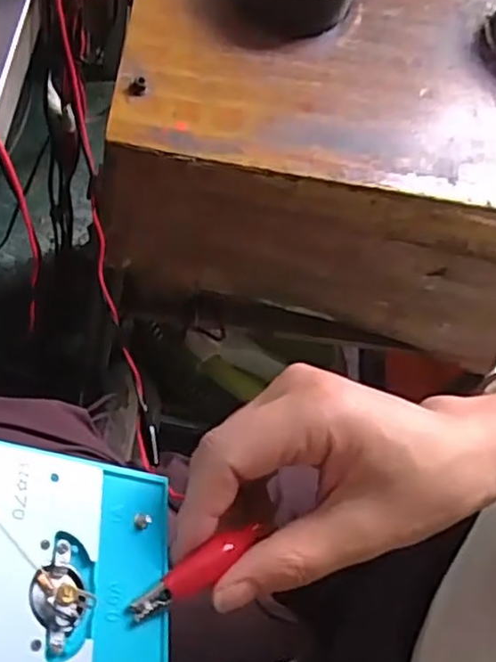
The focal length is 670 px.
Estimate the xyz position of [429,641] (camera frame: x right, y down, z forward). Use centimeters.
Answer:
(9.0, 16.3, 37.2)

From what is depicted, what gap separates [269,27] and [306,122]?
0.09 meters

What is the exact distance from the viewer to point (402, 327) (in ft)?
2.16

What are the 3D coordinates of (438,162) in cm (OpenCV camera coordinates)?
(12.7, -11.7, 51.4)

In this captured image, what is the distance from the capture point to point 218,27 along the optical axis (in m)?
0.53

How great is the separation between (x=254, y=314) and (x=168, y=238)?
0.706 ft

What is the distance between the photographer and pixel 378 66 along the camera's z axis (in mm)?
546

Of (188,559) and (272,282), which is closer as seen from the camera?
(188,559)

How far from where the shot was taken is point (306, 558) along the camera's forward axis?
245mm

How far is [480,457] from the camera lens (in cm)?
27.9

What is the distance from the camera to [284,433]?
0.24m

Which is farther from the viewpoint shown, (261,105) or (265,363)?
(265,363)

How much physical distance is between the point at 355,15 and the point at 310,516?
446mm

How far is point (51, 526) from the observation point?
0.715 ft

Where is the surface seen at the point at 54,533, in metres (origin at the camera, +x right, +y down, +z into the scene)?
(-0.067, 0.070, 0.218)

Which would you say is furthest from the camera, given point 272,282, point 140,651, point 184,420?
point 184,420

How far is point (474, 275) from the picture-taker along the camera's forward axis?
22.88 inches

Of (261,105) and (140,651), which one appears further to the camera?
(261,105)

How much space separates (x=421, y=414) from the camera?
283 mm

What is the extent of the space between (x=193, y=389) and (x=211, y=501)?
0.66m

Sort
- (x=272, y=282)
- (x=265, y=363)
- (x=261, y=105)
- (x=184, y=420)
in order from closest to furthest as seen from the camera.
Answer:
(x=261, y=105) → (x=272, y=282) → (x=265, y=363) → (x=184, y=420)

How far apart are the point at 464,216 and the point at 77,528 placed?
383mm

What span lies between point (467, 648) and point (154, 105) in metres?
0.38
